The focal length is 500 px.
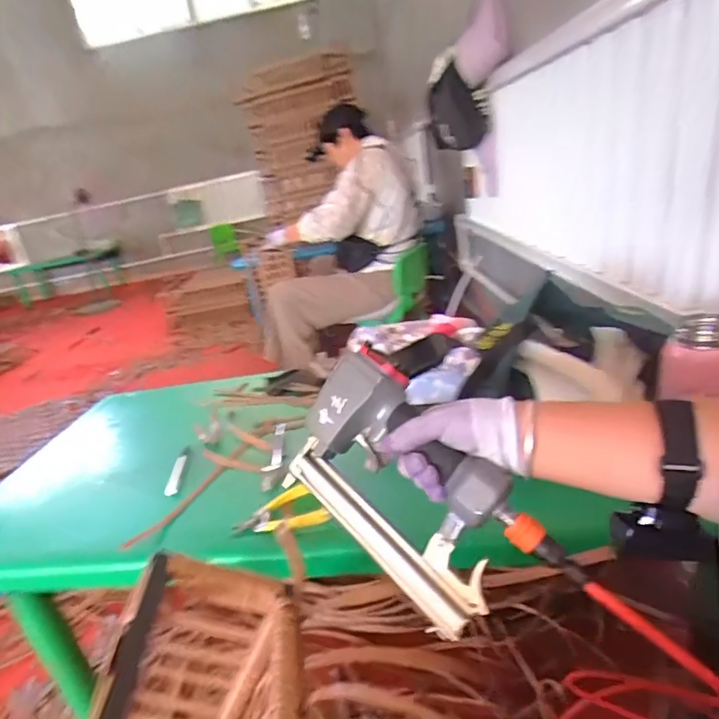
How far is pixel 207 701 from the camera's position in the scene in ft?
2.654

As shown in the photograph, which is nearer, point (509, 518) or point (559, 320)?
point (509, 518)

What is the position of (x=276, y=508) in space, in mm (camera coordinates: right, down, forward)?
(-109, 195, 641)

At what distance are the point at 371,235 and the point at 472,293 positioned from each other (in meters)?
0.430

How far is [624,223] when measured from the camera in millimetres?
1334

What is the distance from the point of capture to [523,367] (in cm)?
69.0

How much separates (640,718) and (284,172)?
2.535 metres

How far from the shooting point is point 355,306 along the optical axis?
5.992 ft

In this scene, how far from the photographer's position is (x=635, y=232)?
1.352 metres

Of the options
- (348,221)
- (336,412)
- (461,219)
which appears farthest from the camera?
(461,219)

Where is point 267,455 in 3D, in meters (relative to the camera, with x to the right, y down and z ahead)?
(-0.147, 0.153, 0.783)

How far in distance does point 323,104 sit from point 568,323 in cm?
200.7

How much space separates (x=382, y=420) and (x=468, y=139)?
3.737 ft

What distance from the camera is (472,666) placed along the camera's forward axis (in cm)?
89.0

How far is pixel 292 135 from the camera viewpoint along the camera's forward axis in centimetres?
253.4

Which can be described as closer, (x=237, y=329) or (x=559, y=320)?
(x=559, y=320)

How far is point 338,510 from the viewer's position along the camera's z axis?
1.526 ft

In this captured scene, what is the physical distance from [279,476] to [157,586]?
0.319 metres

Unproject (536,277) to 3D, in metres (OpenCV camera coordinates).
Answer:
(0.423, -0.198, 1.240)

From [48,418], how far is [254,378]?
149.4 cm

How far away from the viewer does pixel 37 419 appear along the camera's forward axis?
80.82 inches

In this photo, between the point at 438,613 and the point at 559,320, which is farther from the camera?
the point at 559,320

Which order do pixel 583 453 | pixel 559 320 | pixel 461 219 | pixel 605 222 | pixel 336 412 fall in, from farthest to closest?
1. pixel 461 219
2. pixel 605 222
3. pixel 559 320
4. pixel 336 412
5. pixel 583 453
